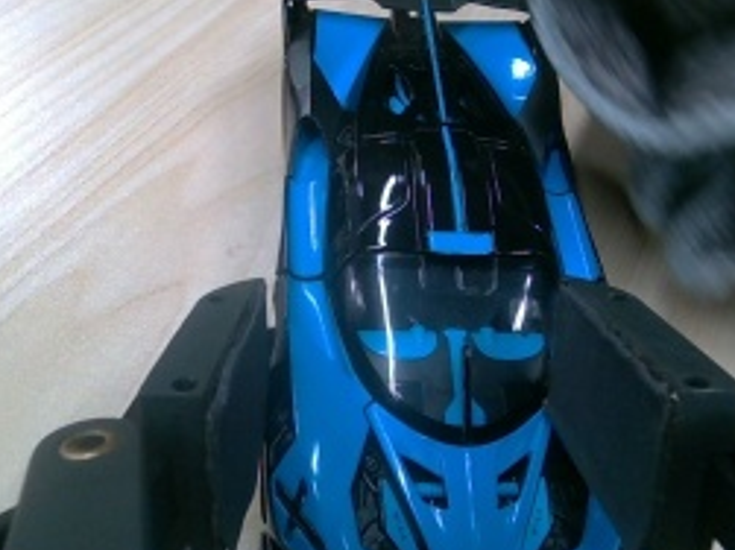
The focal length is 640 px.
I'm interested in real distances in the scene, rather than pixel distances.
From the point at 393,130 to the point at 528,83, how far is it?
4.1 centimetres

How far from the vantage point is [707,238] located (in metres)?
0.135

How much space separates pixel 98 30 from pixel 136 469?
172mm

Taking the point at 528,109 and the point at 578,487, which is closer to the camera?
the point at 578,487

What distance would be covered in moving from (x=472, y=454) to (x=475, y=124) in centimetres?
6.8

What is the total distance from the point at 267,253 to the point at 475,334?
0.059m

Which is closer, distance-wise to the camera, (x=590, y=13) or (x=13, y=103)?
(x=590, y=13)

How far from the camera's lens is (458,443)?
104mm

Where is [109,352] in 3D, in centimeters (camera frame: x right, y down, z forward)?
(-5.5, 1.6, 13.3)

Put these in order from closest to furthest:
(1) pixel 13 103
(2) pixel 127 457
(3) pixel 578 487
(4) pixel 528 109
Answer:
1. (2) pixel 127 457
2. (3) pixel 578 487
3. (4) pixel 528 109
4. (1) pixel 13 103

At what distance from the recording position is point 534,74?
153 mm

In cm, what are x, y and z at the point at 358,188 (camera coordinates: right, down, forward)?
(-0.2, -1.7, 12.4)

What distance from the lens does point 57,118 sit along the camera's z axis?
17.0 cm

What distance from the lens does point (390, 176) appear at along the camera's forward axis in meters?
0.123

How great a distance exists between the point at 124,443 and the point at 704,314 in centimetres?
13.7

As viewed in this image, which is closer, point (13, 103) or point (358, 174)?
point (358, 174)

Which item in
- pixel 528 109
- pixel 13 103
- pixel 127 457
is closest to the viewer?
pixel 127 457

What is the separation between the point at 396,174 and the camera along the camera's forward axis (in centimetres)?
12.3

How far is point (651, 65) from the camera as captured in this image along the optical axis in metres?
0.122

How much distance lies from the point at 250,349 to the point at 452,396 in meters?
0.039

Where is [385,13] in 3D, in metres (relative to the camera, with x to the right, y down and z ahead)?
(0.004, -0.065, 0.159)

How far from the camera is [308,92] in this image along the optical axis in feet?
0.465

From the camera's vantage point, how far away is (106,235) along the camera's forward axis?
150 millimetres
